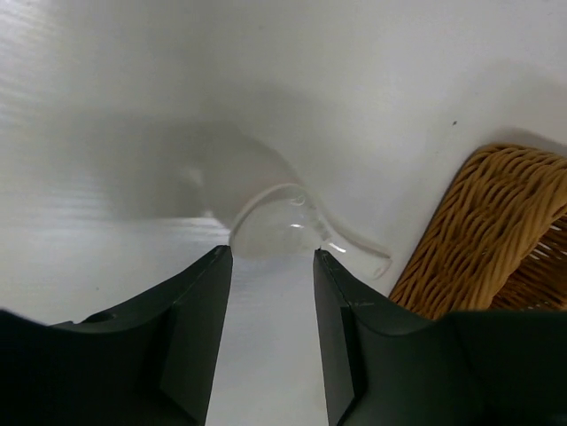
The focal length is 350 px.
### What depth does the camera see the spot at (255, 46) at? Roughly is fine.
0.13 m

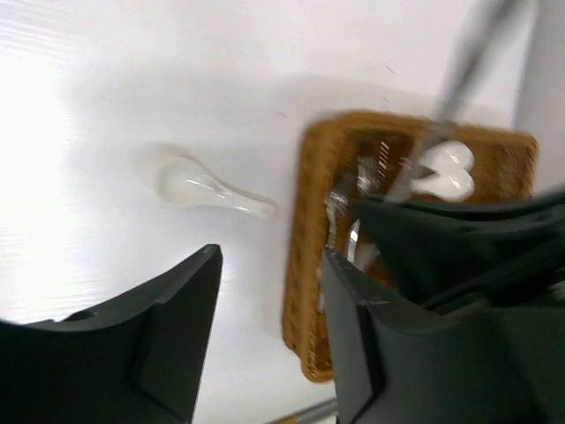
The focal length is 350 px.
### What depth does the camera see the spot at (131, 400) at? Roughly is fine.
0.07 m

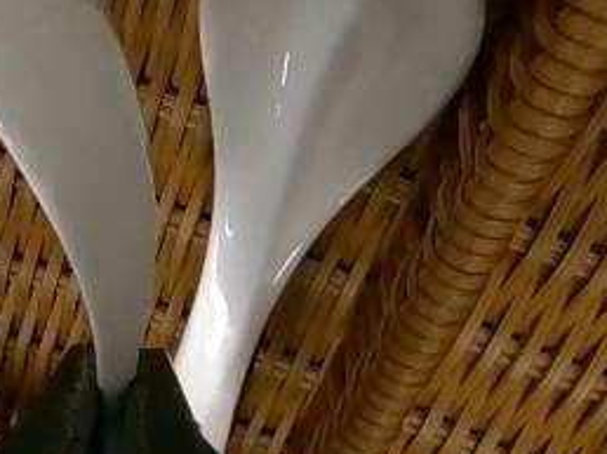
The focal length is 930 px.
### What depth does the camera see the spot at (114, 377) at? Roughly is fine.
0.12 m

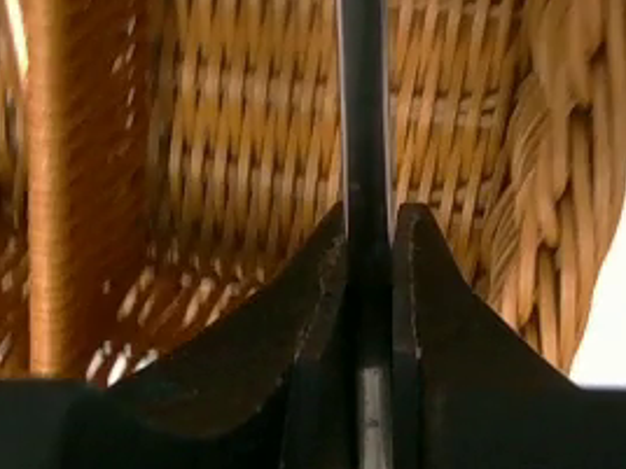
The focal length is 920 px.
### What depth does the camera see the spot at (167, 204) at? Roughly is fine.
0.23 m

